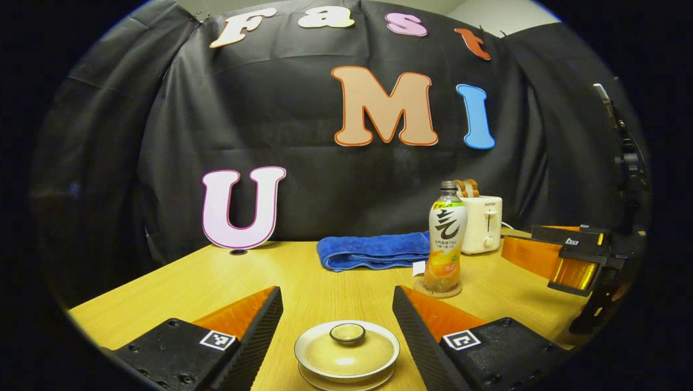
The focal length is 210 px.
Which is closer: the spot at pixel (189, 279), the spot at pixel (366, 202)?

the spot at pixel (189, 279)

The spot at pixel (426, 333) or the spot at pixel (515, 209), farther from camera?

the spot at pixel (515, 209)

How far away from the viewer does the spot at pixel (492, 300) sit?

8.9 in

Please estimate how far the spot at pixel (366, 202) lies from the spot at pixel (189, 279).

21.5 in

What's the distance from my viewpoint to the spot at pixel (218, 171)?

24.7 in

